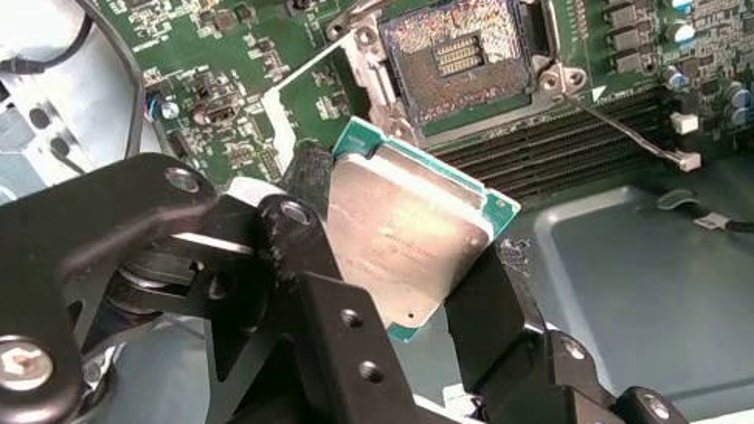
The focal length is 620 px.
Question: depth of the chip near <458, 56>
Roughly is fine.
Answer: About 0.27 m.

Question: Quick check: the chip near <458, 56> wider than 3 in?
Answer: No.

